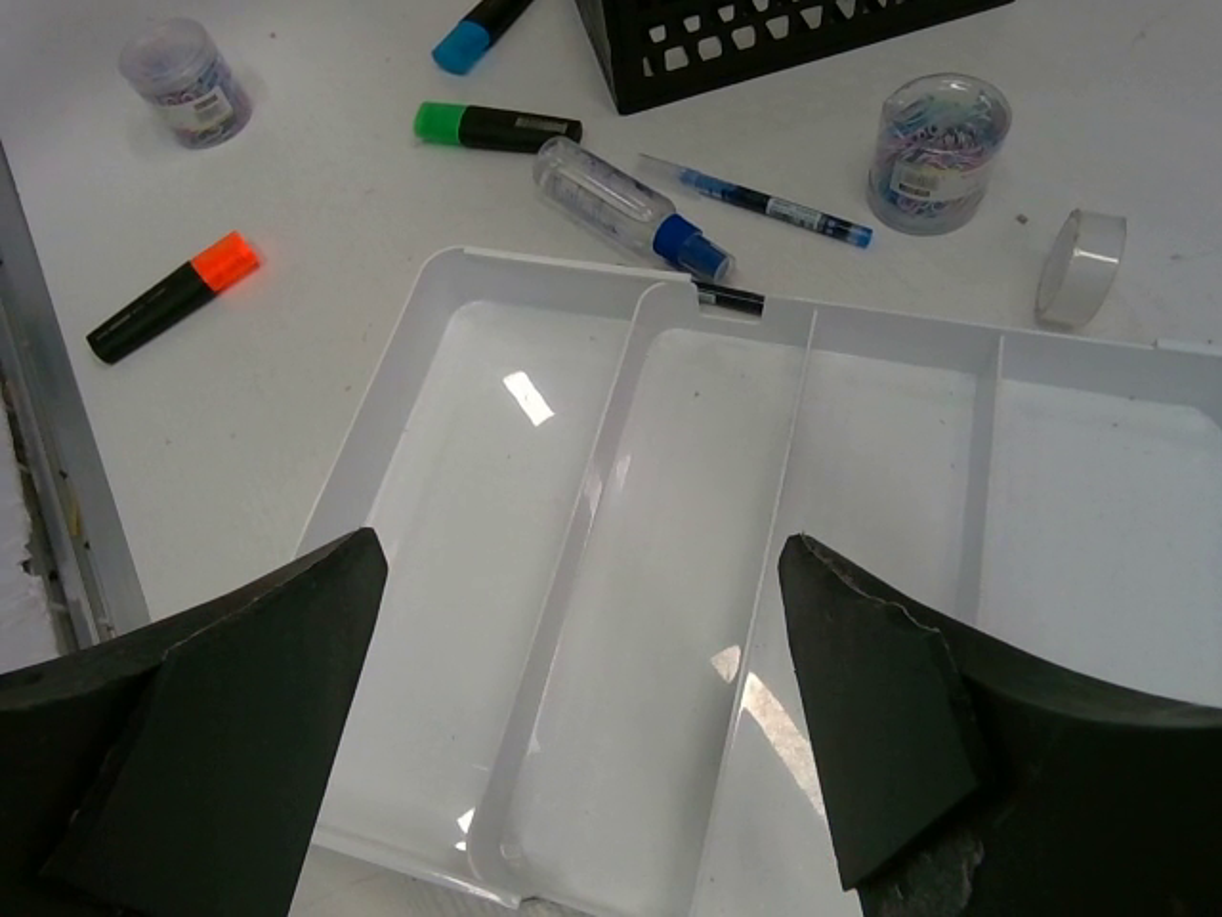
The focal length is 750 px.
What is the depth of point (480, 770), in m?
0.30
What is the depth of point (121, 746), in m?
0.07
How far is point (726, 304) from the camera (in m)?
0.39
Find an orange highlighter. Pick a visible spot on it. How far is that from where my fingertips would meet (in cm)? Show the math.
Where the fingertips would meet: at (579, 553), depth ≈ 14.9 cm
Orange highlighter: at (231, 258), depth ≈ 43.7 cm
Ahead = object depth − fingertip depth = 43.7 − 14.9 = 28.8 cm
Right of the fingertips ≈ -21.7 cm
Down from the fingertips ≈ -14.1 cm
Distance = √(ahead² + right² + down²) = √(28.8² + (-21.7)² + (-14.1)²) = 38.7 cm
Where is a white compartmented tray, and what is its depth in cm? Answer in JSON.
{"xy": [583, 459], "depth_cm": 36.0}
